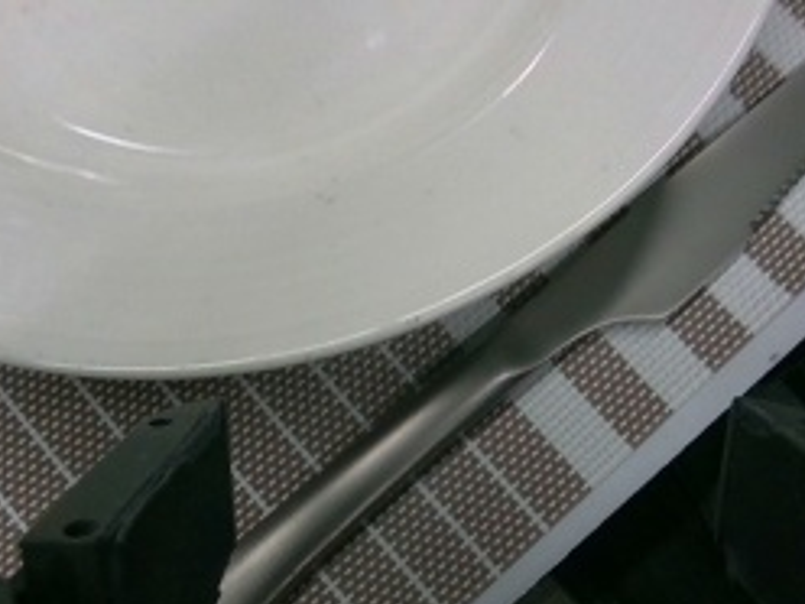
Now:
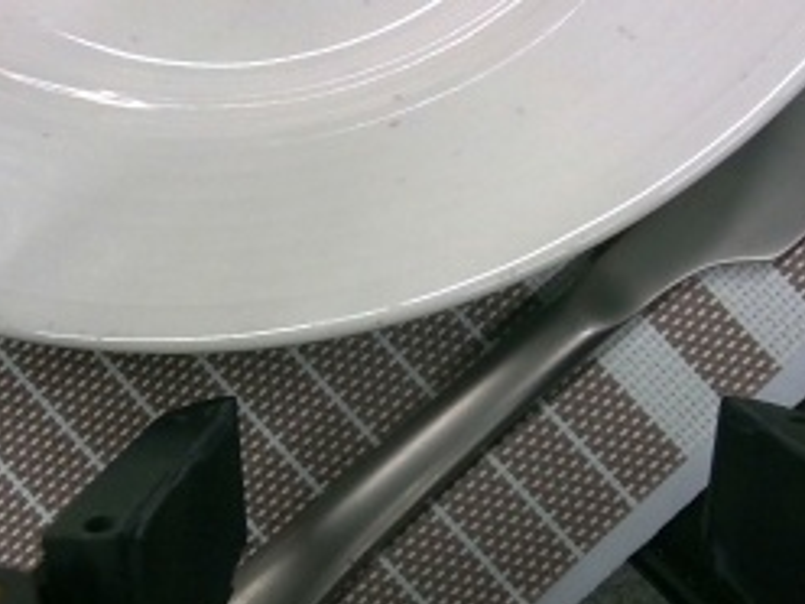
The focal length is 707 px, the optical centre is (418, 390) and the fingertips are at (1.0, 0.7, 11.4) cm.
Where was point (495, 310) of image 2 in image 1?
[425, 357]
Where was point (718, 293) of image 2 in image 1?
[618, 346]
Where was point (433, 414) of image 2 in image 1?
[369, 445]
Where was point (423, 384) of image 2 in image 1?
[362, 421]
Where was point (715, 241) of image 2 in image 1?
[613, 302]
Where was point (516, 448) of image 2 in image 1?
[443, 477]
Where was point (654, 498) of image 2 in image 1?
[564, 523]
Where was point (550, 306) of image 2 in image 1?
[471, 354]
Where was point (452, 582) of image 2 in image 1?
[384, 596]
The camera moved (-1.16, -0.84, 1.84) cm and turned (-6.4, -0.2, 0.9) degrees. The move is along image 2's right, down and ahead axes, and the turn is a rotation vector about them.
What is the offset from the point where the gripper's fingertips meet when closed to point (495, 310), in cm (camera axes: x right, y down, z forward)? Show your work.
In image 1: (425, 357)
Lens distortion: small
Without the rotation = (425, 357) rotated by (6.4, 0.2, -0.9) degrees = (426, 277)
Shift in x = 426 − 495 = -69 px
Pixels from centre = 426 − 418 = 8 px
Depth = (focal length × move right − pixels from centre × move ahead) ÷ shift = (707 × (-1.16) − 8 × 1.84) ÷ (-69) = (-820.12 − 14.72) ÷ (-69) = -834.84 ÷ (-69) = 12.1 cm
Right of the camera = (x − centre x) × depth ÷ focal length = (495 − 418) × 12.1 ÷ 707 = 1.3 cm
Down from the camera = (y − centre y) × depth ÷ focal length = (310 − 390) × 12.1 ÷ 707 = -1.4 cm
Offset = (right, down, depth) − fingertips = (1.3, -1.4, 12.1) − (1.0, 0.7, 11.4) = (0.3, -2.1, 0.7) cm
Would closing now pinch that exact spot? maybe
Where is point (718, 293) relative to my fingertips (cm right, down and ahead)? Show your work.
In image 1: (618, 346)
Lens distortion: small
Without the rotation = (618, 346) rotated by (6.4, 0.2, -0.9) degrees = (622, 263)
Shift in x = 622 − 718 = -96 px
Pixels from centre = 622 − 418 = 204 px
Depth = (focal length × move right − pixels from centre × move ahead) ÷ shift = (707 × (-1.16) − 204 × 1.84) ÷ (-96) = (-820.12 − 375.36) ÷ (-96) = -1195.48 ÷ (-96) = 12.5 cm
Right of the camera = (x − centre x) × depth ÷ focal length = (718 − 418) × 12.5 ÷ 707 = 5.3 cm
Down from the camera = (y − centre y) × depth ÷ focal length = (293 − 390) × 12.5 ÷ 707 = -1.7 cm
Offset = (right, down, depth) − fingertips = (5.3, -1.7, 12.5) − (1.0, 0.7, 11.4) = (4.3, -2.4, 1.1) cm
Would closing now pinch that exact spot? no
